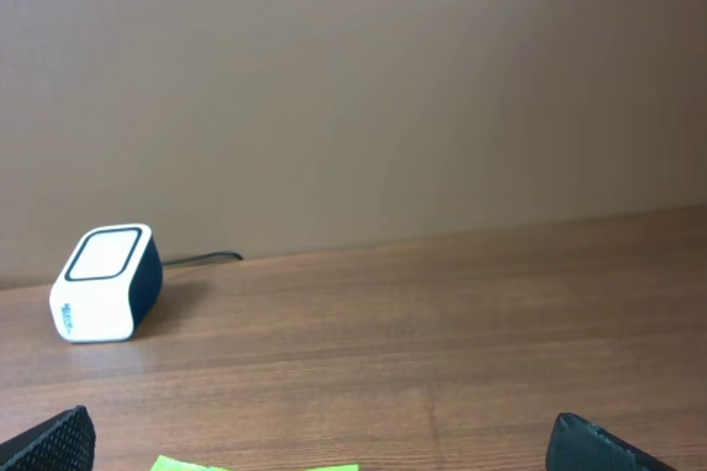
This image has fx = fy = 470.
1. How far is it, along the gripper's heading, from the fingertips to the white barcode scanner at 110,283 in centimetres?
~35.5 cm
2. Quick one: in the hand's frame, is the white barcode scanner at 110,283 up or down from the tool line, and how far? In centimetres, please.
15.0 cm down
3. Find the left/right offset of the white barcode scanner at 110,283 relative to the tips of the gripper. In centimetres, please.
21.8 cm to the left
